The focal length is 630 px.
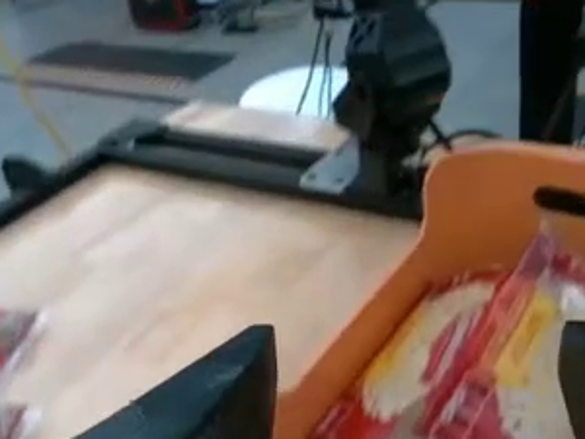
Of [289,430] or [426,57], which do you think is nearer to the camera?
[289,430]

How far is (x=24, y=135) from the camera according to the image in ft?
10.523

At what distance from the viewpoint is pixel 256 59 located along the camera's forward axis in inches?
145.15

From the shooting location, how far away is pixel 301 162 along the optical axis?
2.203ft

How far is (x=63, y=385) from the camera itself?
476mm

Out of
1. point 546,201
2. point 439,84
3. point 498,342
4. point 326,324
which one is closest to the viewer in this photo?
point 498,342

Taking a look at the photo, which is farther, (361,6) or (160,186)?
(160,186)

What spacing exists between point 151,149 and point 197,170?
0.296 ft

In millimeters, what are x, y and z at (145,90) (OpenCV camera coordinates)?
(-770, -681, 3507)

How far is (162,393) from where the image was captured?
0.079 metres

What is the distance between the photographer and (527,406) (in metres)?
0.271

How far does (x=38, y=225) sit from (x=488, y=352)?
532mm

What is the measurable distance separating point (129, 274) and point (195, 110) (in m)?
0.339

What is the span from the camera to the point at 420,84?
1.717 ft

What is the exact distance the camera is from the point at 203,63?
3.756 m

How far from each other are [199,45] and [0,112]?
1.207m

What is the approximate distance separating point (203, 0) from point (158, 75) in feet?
3.483

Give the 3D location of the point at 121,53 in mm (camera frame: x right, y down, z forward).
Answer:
(-1055, -1036, 4160)

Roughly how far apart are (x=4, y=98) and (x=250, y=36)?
1454 mm

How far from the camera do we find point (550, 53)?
785 millimetres

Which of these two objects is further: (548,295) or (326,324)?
(326,324)

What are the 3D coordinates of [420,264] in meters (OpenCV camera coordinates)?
(0.083, 0.029, 0.403)

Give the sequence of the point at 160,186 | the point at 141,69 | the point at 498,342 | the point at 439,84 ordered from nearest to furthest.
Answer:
the point at 498,342, the point at 439,84, the point at 160,186, the point at 141,69
